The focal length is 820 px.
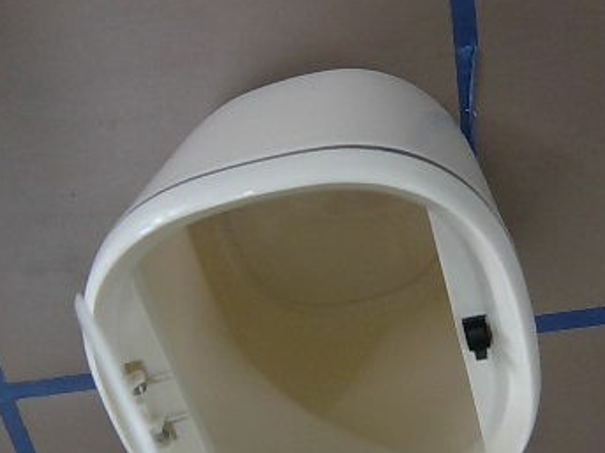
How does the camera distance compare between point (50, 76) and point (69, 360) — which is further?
point (69, 360)

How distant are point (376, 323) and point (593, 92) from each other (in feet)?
0.454

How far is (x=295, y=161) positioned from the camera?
0.225 m

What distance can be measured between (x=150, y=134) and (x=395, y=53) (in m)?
0.110

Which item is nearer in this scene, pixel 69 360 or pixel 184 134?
pixel 184 134

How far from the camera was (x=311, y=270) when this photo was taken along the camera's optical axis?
0.374 metres

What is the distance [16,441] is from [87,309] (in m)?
0.229

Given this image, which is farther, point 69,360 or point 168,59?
point 69,360

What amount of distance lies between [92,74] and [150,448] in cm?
16.6

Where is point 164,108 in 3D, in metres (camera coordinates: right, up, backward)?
(-0.057, 0.050, -0.353)

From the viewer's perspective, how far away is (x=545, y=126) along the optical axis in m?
0.341

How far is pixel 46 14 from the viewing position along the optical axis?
1.115 feet

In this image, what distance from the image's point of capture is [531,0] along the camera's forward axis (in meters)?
0.320

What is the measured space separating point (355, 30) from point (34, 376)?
23.2 centimetres

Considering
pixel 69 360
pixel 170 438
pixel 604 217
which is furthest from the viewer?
pixel 69 360

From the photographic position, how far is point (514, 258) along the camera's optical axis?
23.2cm

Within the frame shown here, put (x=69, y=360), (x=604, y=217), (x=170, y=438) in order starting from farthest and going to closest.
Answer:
(x=69, y=360) > (x=604, y=217) > (x=170, y=438)

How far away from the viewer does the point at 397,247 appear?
0.366 meters

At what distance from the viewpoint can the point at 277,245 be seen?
37.0cm

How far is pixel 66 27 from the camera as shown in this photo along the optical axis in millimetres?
341

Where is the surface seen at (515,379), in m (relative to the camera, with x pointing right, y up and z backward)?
(0.064, -0.046, -0.240)

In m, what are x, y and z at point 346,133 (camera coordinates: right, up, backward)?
(0.013, 0.028, -0.243)
